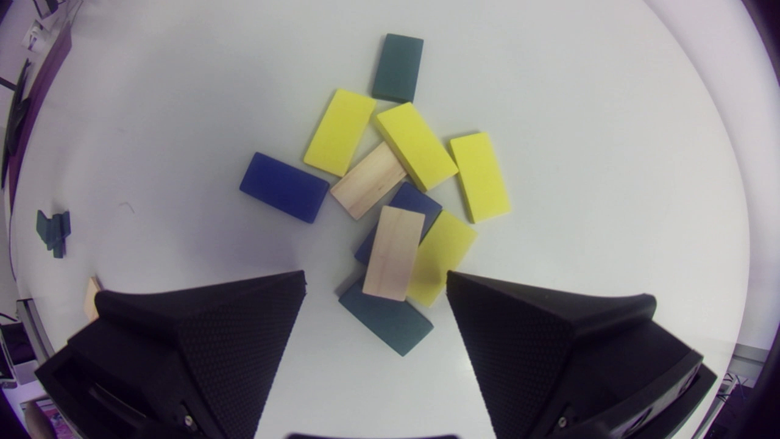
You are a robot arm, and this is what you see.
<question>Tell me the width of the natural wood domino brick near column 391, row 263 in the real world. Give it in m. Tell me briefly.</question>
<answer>Width-wise, the natural wood domino brick near column 391, row 263 comes in at 0.019 meters.</answer>
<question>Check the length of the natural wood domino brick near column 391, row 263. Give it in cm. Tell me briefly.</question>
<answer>Lengthwise, the natural wood domino brick near column 391, row 263 comes in at around 3.9 centimeters.</answer>
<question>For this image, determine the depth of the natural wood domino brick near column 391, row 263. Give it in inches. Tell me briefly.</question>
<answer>The natural wood domino brick near column 391, row 263 sits 4.7 inches from the camera.</answer>
